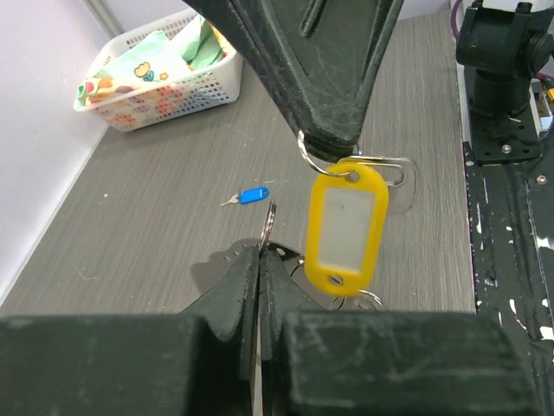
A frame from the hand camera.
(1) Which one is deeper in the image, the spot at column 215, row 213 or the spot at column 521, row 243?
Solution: The spot at column 215, row 213.
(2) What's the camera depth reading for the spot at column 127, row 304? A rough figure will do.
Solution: ~524 millimetres.
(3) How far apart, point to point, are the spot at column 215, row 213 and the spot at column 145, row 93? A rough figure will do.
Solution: ~282 millimetres.
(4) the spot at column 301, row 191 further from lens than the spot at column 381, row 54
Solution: Yes.
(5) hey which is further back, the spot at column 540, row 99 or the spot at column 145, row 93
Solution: The spot at column 145, row 93.
